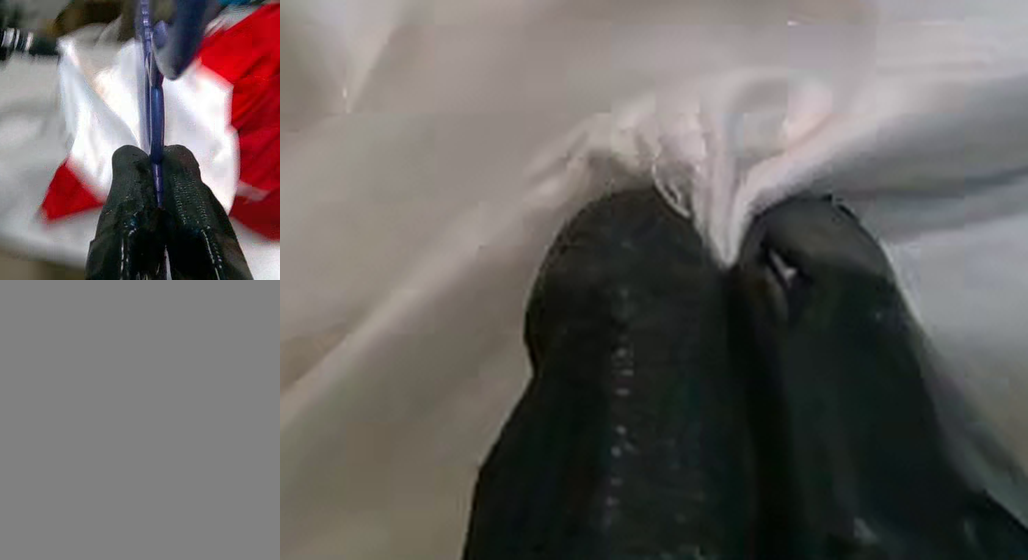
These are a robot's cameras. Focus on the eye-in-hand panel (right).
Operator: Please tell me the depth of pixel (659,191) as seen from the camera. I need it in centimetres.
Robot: 8.9 centimetres.
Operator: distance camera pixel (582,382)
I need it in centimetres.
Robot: 6.7 centimetres.
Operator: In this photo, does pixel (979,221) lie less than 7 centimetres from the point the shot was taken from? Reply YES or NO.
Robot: NO.
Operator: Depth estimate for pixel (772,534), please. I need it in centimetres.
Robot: 6.4 centimetres.
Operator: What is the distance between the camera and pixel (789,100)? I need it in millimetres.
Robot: 97 millimetres.
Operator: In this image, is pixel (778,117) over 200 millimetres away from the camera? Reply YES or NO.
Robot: NO.
